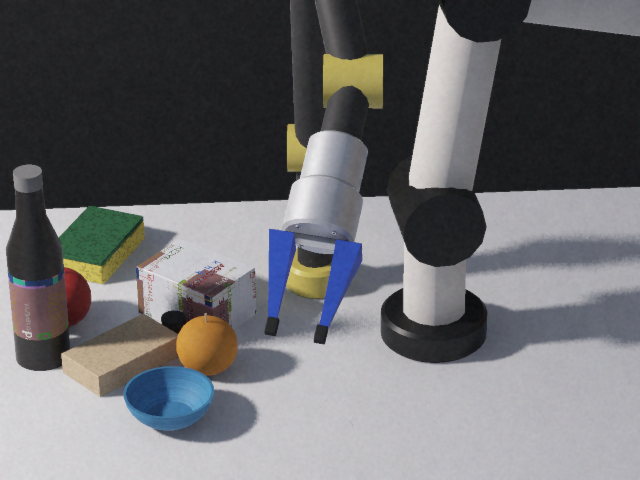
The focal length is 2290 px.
how far away is point x=462, y=150 from the box at x=120, y=354 The distance is about 1.4 feet.
What distance separates point x=236, y=277 from the camera? About 8.3 feet.
Straight-line distance, point x=411, y=295 to the bowl at x=169, y=397? Looks like 0.9 feet.
Work out how far point x=236, y=277 is from the bottle at x=36, y=278. Roughly 0.8 feet.
For this image, determine the depth of point x=462, y=150. That's 7.8 feet.
how far apart point x=185, y=311 and point x=395, y=410 Around 0.9 feet.
